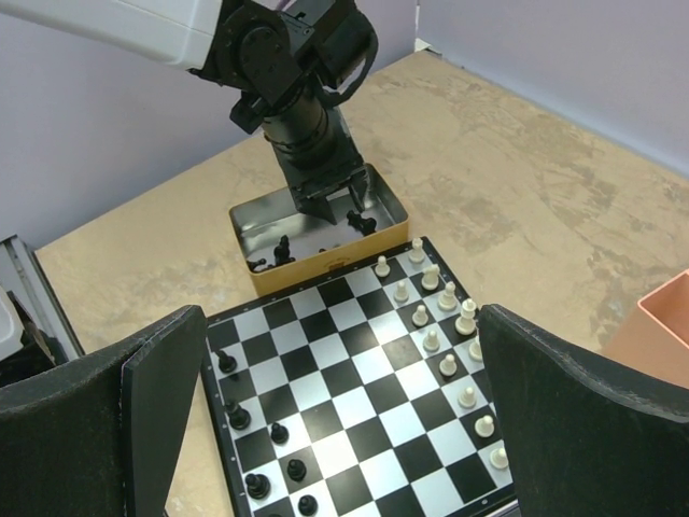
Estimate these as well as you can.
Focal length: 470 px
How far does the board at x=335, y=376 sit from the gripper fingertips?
31.0 centimetres.
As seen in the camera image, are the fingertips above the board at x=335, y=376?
Yes.
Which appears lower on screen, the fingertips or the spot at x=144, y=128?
The fingertips.
